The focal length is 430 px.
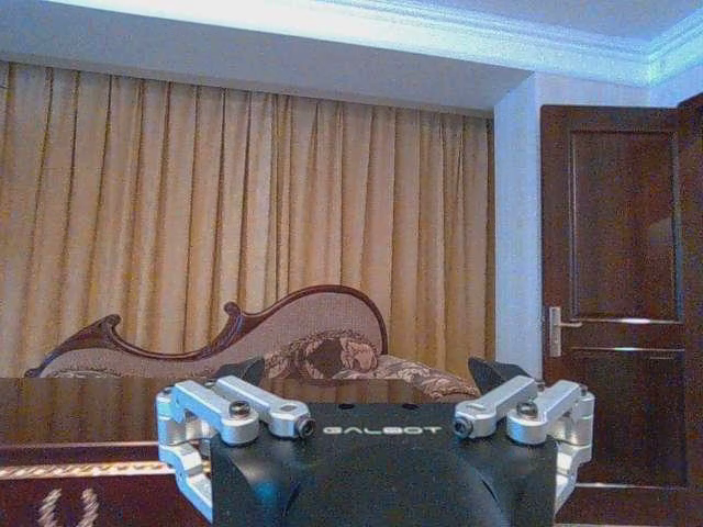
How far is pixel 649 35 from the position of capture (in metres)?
2.365

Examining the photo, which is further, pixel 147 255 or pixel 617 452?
pixel 147 255

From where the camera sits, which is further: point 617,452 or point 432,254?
point 432,254

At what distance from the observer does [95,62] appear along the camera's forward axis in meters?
2.487

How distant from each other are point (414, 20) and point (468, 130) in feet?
3.692

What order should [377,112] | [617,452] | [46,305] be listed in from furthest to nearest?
[377,112] > [46,305] > [617,452]

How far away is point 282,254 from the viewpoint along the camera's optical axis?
280.3 cm

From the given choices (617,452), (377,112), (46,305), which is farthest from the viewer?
(377,112)

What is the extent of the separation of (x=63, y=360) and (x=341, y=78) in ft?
6.878

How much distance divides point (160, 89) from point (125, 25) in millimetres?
651

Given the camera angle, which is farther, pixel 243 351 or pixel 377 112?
pixel 377 112

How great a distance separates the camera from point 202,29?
6.785 feet

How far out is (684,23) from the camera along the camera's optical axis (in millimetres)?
2224

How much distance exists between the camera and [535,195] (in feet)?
7.352

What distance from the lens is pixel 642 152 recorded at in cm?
215.2

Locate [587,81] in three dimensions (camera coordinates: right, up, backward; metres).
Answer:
(1.337, 1.033, -2.383)

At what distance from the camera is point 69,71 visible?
2625 millimetres

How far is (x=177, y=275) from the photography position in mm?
2647

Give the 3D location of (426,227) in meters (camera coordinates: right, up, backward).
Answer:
(0.555, 0.272, -3.018)

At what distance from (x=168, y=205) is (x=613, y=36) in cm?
276.5

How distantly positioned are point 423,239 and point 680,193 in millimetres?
1448

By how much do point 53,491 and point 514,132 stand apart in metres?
2.582

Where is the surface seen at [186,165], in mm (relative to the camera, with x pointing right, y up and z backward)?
(-1020, 642, -2710)
